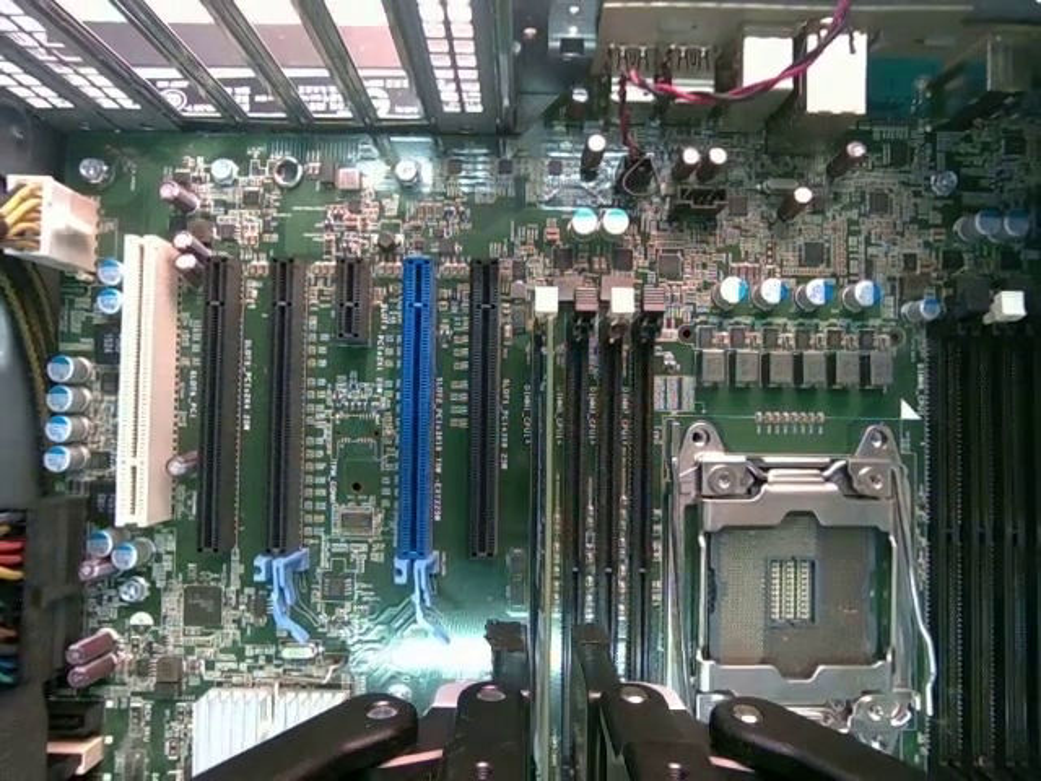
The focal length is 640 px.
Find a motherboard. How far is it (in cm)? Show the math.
Position in the image: (420, 397)
Edges: (52, 458), (926, 446)
Span in pixels = √((926 − 52)² + (458 − 446)²) = 874 px
True span ≈ 26.9 cm
Distance from the camera = focal length × true span / span in pixels = 640 × 26.9 / 874 = 19.7 cm
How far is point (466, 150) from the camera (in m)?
0.20
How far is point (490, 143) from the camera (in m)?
0.20
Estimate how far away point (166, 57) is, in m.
0.17
